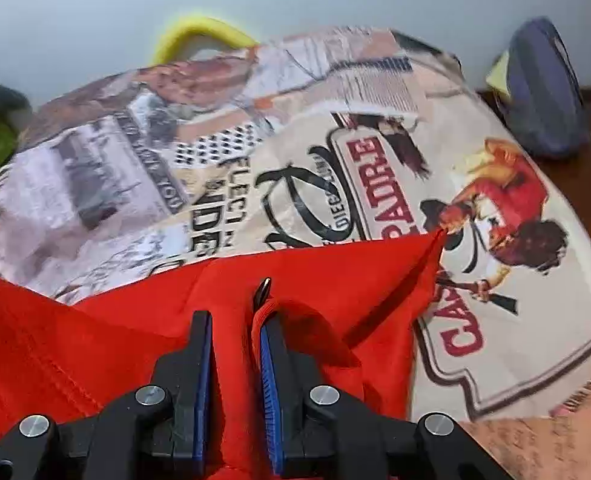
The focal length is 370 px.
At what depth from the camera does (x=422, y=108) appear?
16.15 inches

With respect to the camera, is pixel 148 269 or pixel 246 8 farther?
pixel 246 8

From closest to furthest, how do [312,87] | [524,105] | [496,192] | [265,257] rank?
[265,257]
[496,192]
[312,87]
[524,105]

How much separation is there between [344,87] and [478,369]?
1.144 feet

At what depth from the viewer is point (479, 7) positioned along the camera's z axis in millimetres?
1016

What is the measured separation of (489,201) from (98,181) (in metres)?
0.475

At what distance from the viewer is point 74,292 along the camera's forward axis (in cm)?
38.2

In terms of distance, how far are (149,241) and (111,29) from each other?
1128 millimetres

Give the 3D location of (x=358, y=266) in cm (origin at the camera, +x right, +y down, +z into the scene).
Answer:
(4.1, 1.7, 24.0)

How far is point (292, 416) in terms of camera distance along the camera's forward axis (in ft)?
0.241

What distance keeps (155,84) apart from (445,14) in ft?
3.501

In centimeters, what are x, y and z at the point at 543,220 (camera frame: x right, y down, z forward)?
(25.4, -1.7, 31.7)

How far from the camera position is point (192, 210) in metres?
0.408

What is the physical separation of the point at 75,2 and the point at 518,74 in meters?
1.574

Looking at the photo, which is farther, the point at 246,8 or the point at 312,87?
the point at 246,8

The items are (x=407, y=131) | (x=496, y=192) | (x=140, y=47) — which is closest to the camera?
(x=496, y=192)

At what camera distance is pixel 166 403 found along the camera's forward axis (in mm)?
72

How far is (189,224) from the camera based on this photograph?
1.323 ft

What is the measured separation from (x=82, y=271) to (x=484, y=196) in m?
0.496

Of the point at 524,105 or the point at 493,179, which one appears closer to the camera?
the point at 493,179

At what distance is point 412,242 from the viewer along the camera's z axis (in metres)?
0.252

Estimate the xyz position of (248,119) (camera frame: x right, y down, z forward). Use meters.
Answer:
(-0.060, -0.163, 0.484)

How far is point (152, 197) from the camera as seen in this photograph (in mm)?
458
